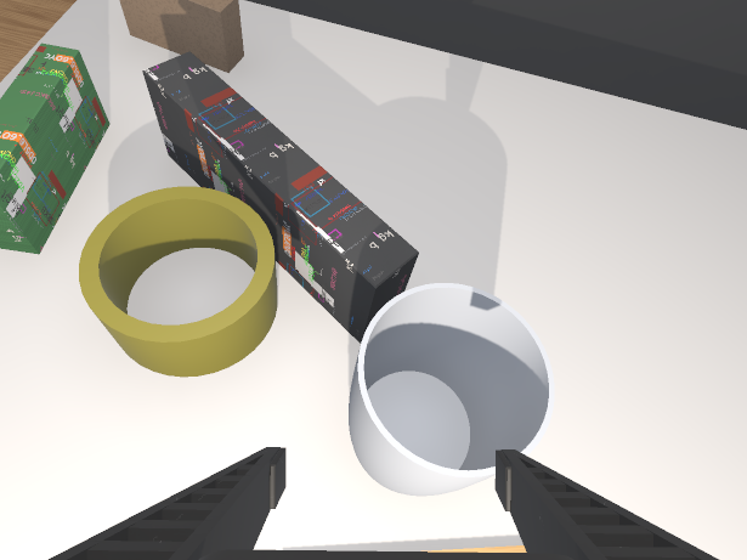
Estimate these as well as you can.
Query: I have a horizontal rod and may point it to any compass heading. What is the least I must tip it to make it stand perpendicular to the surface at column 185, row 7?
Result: 0 degrees.
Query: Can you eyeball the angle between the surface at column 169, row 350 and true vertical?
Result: 0 degrees.
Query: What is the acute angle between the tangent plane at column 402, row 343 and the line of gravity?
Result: 4 degrees.
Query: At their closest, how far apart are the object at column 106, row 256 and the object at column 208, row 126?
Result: 0.6 centimeters.
